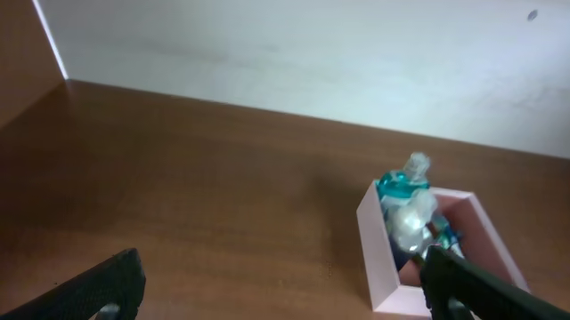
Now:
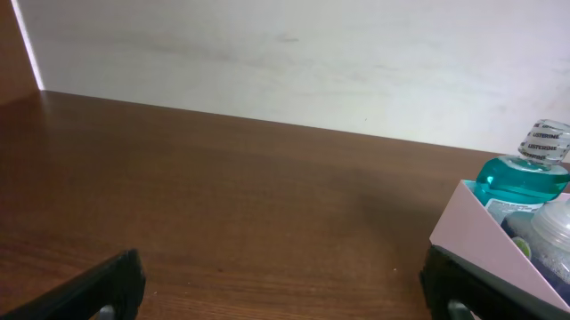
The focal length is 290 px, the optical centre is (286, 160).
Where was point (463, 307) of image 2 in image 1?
on the gripper
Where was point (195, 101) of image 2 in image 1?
[196, 92]
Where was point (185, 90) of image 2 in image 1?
[188, 83]
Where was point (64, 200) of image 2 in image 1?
[117, 185]
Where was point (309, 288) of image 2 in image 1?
[274, 243]
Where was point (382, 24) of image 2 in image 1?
[347, 40]
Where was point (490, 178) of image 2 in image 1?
[385, 182]
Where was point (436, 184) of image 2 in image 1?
[375, 168]
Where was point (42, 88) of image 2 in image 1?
[66, 77]
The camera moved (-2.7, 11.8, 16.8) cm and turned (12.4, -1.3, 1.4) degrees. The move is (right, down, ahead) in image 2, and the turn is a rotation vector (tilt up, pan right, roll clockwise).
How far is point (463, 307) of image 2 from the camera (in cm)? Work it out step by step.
In image 1: it moves with the camera, so can't triangulate
Estimated depth ≈ 7.7 cm
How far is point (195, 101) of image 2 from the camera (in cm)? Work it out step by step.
In image 1: (196, 92)
Lens distortion: small
With the camera's turn undone = (196, 92) rotated by (-12.4, 1.3, -1.4) degrees = (205, 158)
Parallax in y = 158 - 101 = 57 px
Pixels from centre = 158 - 160 = -2 px
Depth = (focal length · move down - pixels from centre · move ahead) / parallax = (290 · 11.8 - (-2) · 16.8) / 57 = (3422 - (-33.6)) / 57 = 3455.6 / 57 = 60.6 cm
